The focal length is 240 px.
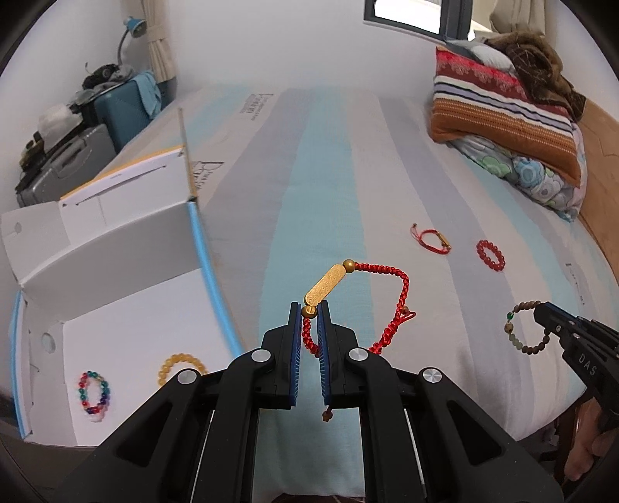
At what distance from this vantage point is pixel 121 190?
0.37 meters

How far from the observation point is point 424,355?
0.845ft

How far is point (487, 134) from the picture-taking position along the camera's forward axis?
0.58 meters

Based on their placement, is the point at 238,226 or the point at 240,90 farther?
the point at 240,90

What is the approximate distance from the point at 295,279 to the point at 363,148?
48.2cm

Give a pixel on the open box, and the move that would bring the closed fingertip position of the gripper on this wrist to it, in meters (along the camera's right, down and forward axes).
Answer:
(128, 329), offset (-0.253, 0.073, 0.122)

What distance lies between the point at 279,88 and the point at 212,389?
1189 millimetres

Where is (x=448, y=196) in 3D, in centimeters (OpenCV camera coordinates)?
(35.0, -14.0, 49.9)

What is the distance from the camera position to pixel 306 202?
437 millimetres

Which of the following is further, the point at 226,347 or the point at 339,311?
the point at 339,311

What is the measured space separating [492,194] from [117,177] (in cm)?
98.0

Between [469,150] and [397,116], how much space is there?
0.33m

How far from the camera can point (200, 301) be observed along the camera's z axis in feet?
0.97

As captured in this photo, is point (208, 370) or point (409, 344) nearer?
point (208, 370)

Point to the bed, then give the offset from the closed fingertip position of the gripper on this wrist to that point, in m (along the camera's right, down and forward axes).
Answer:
(310, 155), offset (0.008, -0.286, 0.442)

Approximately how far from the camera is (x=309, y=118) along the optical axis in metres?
0.74

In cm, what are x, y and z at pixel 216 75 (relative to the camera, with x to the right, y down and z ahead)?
(-46.4, -90.6, 89.0)

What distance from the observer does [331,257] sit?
0.35 meters

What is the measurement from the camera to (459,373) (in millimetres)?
237
